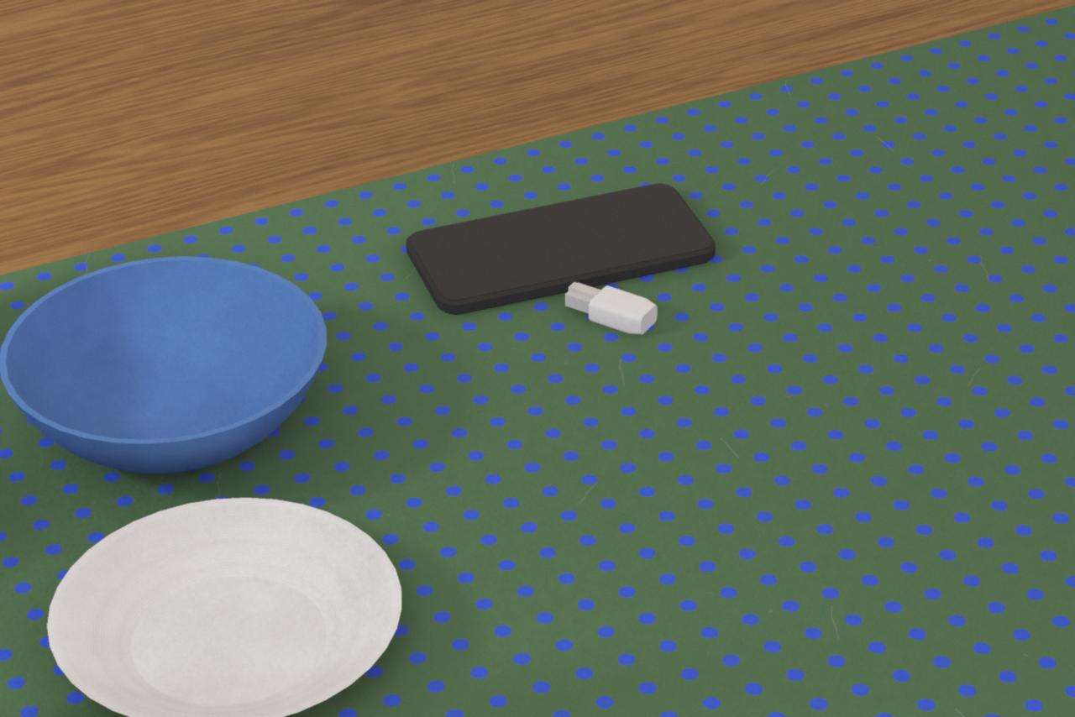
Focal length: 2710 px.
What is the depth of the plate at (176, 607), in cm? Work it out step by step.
Real span ≈ 14.1 cm
Edge pixels: (49, 607), (401, 607)
Span in pixels = 401 - 49 = 352 px
Distance = focal length · real span / span in pixels = 2710 · 14.1 / 352 = 108.6 cm
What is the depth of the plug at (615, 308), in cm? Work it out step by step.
Real span ≈ 4.5 cm
Edge pixels: (567, 292), (654, 321)
Span in pixels = √((654 - 567)² + (321 - 292)²) = 92 px
Distance = focal length · real span / span in pixels = 2710 · 4.5 / 92 = 132.6 cm
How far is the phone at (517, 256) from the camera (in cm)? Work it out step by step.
Real span ≈ 14.3 cm
Edge pixels: (420, 276), (699, 220)
Span in pixels = √((699 - 420)² + (276 - 220)²) = 285 px
Distance = focal length · real span / span in pixels = 2710 · 14.3 / 285 = 136.0 cm
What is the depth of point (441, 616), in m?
1.111
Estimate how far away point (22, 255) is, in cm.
257.5
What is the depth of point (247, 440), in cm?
116.2
